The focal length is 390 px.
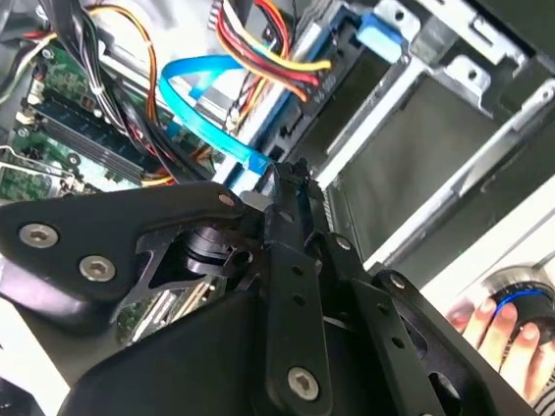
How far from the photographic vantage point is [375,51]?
0.141 meters

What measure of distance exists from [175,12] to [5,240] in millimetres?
263

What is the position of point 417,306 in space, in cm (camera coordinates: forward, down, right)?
(11.0, 2.8, 4.0)

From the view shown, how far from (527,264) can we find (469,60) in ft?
1.050

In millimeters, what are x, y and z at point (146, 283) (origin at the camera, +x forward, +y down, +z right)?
(94, 18, -32)

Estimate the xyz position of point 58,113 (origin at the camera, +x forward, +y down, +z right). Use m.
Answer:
(0.280, -0.070, -0.161)

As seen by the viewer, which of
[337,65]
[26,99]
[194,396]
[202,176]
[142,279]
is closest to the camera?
[194,396]

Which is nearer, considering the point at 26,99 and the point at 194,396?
the point at 194,396

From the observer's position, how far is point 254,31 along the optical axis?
0.932ft

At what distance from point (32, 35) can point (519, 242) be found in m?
0.435

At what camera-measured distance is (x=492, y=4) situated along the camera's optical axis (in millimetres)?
122

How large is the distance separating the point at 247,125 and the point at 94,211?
10.3 cm

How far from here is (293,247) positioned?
0.343 feet

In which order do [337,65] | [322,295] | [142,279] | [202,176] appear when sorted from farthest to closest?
[202,176], [337,65], [322,295], [142,279]

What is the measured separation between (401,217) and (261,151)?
0.096 m

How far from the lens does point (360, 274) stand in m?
0.115

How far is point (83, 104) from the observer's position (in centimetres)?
29.1

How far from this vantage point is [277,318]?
0.074 m

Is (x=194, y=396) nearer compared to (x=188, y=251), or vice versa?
(x=194, y=396)

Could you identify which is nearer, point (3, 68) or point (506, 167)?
point (506, 167)

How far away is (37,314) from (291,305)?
1.81 inches

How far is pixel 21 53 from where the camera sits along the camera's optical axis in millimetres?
276

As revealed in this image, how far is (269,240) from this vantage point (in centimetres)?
10.2
